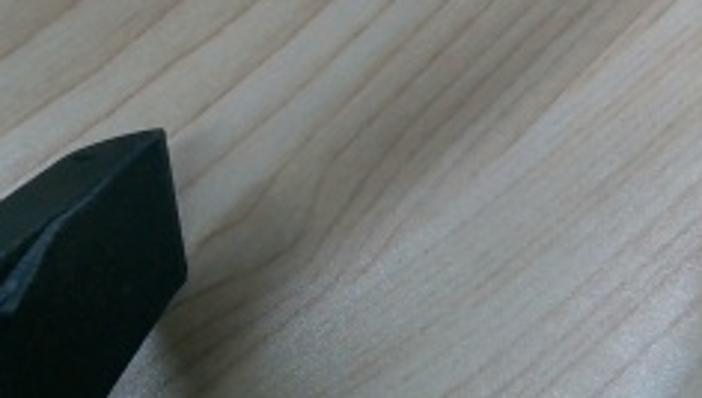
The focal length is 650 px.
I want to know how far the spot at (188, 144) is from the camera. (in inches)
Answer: Estimated at 5.5 inches.
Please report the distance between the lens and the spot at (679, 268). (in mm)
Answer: Roughly 121 millimetres from the viewpoint.
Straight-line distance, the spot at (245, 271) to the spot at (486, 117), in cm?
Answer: Close to 5.8 centimetres.
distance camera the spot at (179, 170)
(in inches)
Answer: About 5.4 inches.
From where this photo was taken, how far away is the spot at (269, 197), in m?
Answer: Looks like 0.135 metres.
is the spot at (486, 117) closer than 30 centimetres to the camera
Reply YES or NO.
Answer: YES.
